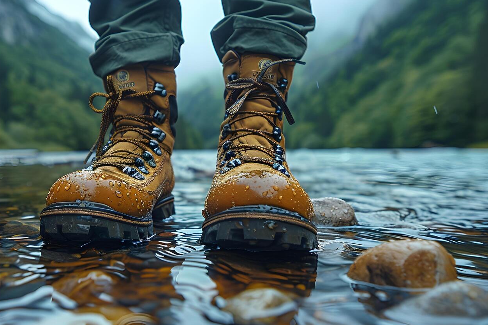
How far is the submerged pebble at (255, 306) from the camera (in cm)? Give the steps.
Edge pixels: (224, 307), (295, 304)
Real span ≈ 5.0 cm
Span in pixels = √((295 - 224)² + (307 - 304)²) = 71 px
Focal length ≈ 400 px
Depth = focal length × real span / span in pixels = 400 × 5.0 / 71 = 28.2 cm
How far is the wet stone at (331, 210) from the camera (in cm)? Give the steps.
Edge pixels: (313, 212), (354, 212)
Real span ≈ 5.7 cm
Span in pixels = 354 - 313 = 41 px
Depth = focal length × real span / span in pixels = 400 × 5.7 / 41 = 55.6 cm
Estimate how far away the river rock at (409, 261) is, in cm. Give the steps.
Edge pixels: (347, 272), (456, 272)
Real span ≈ 8.5 cm
Span in pixels = 456 - 347 = 109 px
Depth = focal length × real span / span in pixels = 400 × 8.5 / 109 = 31.2 cm
